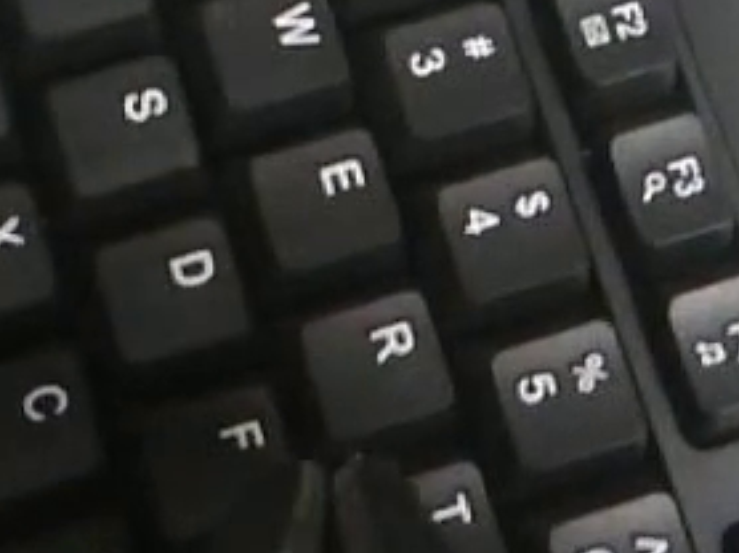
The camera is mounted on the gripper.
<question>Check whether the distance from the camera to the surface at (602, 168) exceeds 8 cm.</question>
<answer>Yes</answer>
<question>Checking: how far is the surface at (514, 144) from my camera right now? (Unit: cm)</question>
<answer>Roughly 15.0 cm from the viewpoint.</answer>
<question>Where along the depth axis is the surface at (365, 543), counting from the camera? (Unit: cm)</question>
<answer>The surface at (365, 543) sits about 9.7 cm away.</answer>
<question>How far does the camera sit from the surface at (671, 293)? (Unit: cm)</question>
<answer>Its depth is about 14.6 cm.</answer>
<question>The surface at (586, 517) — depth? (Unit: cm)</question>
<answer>I'd say 14.1 cm.</answer>
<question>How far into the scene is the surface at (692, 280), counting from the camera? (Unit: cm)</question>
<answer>Roughly 14.8 cm from the viewpoint.</answer>
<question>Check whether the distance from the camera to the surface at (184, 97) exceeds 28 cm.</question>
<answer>No</answer>
